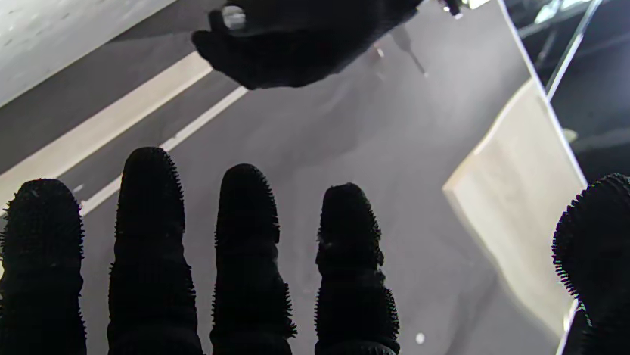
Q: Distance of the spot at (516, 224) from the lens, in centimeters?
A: 113.6 centimeters.
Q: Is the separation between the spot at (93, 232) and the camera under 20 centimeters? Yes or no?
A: No.
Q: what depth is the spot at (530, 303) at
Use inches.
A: 45.0 inches.
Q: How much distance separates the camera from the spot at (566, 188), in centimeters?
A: 132.0 centimeters.
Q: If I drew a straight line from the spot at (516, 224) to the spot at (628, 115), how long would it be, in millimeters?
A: 3819 millimeters.
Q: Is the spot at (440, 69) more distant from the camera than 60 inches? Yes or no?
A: No.
